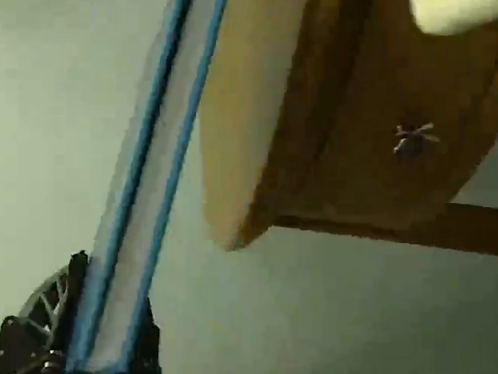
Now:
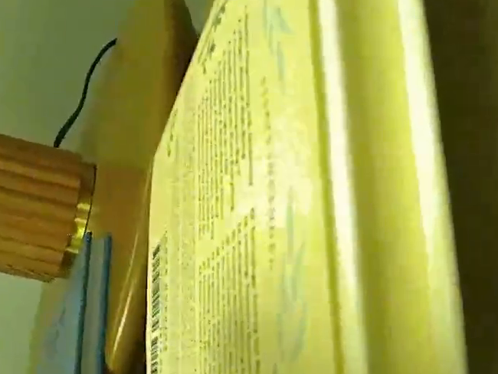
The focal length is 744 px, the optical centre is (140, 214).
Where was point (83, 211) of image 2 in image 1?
out of view
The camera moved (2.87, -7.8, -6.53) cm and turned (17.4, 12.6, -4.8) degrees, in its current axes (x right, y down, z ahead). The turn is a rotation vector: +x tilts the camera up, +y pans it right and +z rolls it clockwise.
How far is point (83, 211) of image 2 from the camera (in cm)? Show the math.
Same point in image 1: out of view, so can't triangulate
Estimated depth ~ 63.1 cm
